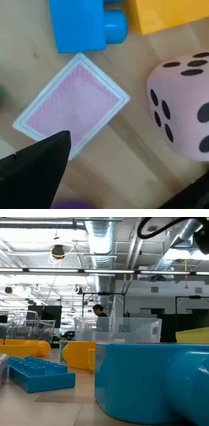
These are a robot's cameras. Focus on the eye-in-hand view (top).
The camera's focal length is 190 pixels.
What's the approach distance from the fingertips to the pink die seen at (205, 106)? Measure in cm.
3.2cm
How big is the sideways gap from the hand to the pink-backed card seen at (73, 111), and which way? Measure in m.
0.057m left
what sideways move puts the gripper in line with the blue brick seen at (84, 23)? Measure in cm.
3.9cm left
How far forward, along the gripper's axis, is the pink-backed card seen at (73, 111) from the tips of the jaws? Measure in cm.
6.9cm
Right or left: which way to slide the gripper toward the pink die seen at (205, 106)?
Right
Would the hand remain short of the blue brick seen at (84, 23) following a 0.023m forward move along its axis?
Yes
